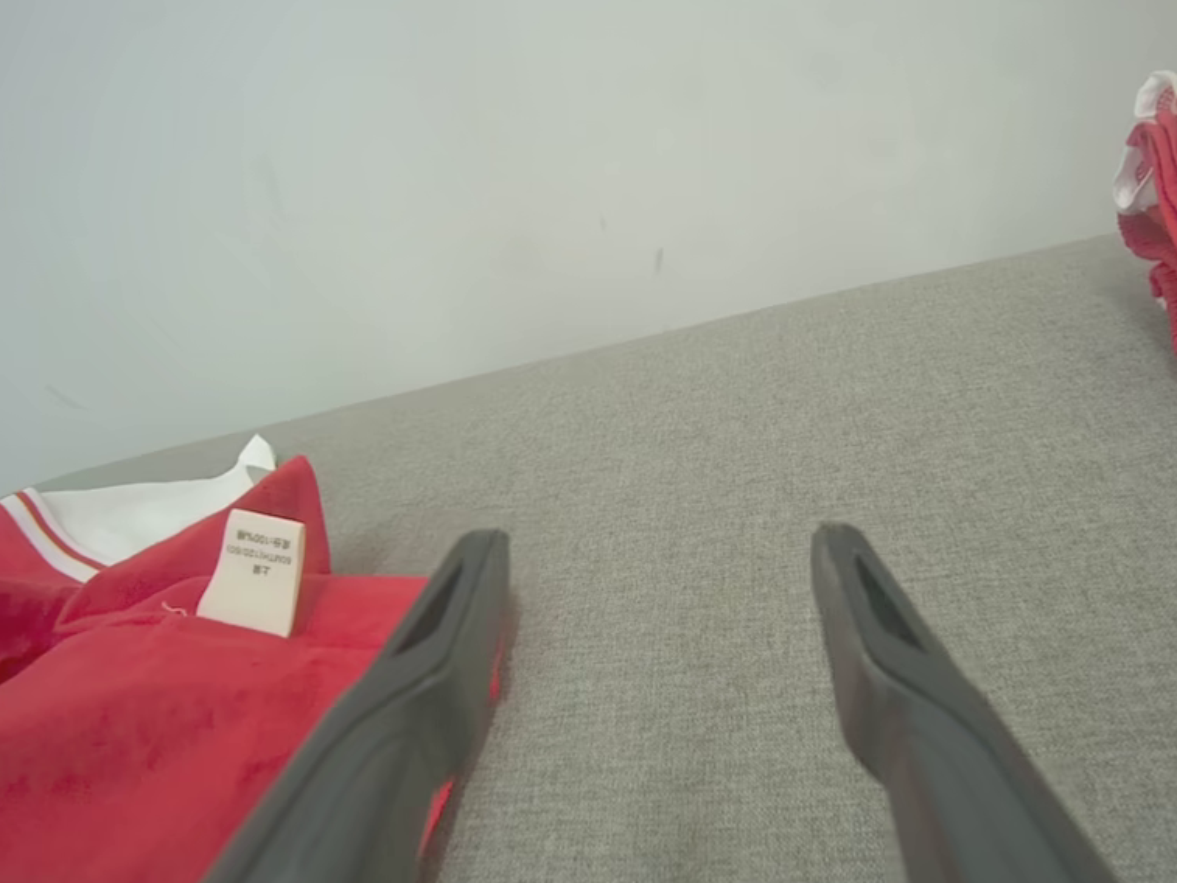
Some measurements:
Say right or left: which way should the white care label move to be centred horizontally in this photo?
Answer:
Right
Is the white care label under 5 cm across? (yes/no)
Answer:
Yes
